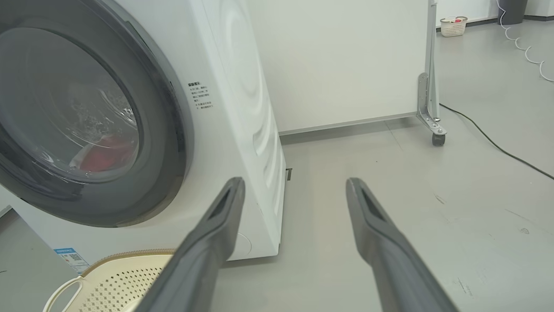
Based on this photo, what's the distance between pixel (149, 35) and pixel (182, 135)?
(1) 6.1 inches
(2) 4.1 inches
(1) 6.1 inches
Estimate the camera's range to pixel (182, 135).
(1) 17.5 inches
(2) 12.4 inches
(1) 17.5 inches
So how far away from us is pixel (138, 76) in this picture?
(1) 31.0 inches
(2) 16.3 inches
(2) 16.3 inches
